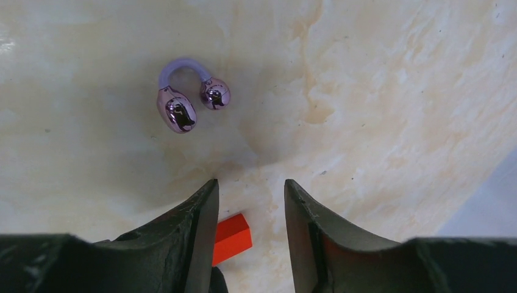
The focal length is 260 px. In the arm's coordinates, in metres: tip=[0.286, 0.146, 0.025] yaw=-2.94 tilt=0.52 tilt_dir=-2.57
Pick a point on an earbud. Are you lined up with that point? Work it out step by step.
Earbud: pixel (177, 110)
Spot straight below the gripper: (243, 173)
Offset right in the picture ≈ -0.032 m
Offset up in the picture ≈ 0.059 m
Picture right, in the arm's axes = (cos(yaw), sin(yaw)) = (cos(-2.94), sin(-2.94)) = (-0.980, -0.200)
Picture up, in the arm's axes = (-sin(yaw), cos(yaw)) = (0.200, -0.980)
Move = offset right × picture right + offset up × picture up = -0.032 × (-0.980, -0.200) + 0.059 × (0.200, -0.980) = (0.043, -0.051) m
Goal = tip + move = (0.286, 0.146) + (0.043, -0.051) = (0.329, 0.095) m
Distance to move = √(0.043² + (-0.051)²) = 0.067 m
Lined up (within 0.02 m)? 0.067 ≥ 0.02, so no
